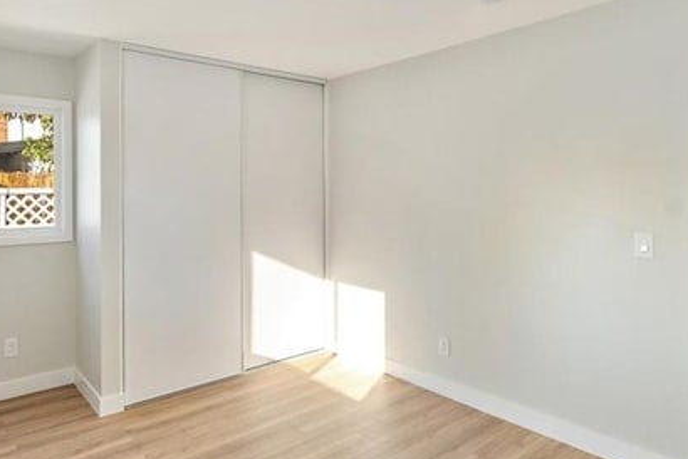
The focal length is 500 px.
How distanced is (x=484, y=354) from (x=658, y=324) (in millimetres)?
1102

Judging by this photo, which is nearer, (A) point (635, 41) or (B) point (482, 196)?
(A) point (635, 41)

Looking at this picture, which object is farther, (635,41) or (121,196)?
(121,196)

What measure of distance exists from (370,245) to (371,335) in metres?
0.76

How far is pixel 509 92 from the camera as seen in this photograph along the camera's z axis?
316cm

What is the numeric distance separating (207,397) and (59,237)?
1.63 metres

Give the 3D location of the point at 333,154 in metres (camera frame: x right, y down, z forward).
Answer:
(-0.10, -0.68, 4.46)

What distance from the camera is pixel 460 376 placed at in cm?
360

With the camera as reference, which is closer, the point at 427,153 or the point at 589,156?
the point at 589,156

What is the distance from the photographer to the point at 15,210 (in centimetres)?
355

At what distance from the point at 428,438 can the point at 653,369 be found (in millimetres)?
1280

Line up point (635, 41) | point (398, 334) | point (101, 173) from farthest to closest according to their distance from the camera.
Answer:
point (398, 334) → point (101, 173) → point (635, 41)

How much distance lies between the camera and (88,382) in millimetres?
3566

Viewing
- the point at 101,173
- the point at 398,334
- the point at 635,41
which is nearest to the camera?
the point at 635,41

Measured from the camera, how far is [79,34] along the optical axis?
10.1ft

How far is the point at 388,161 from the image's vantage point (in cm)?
399

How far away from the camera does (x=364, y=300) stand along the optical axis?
4.29 meters

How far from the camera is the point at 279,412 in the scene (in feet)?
11.2

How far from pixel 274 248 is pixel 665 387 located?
9.17 feet

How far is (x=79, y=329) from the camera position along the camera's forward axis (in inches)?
148

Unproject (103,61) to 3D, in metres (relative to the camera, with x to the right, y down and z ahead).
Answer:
(-1.61, -1.13, 3.20)

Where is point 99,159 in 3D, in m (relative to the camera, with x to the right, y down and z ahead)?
(-1.62, -0.47, 3.23)

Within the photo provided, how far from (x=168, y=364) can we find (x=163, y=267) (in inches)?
27.9
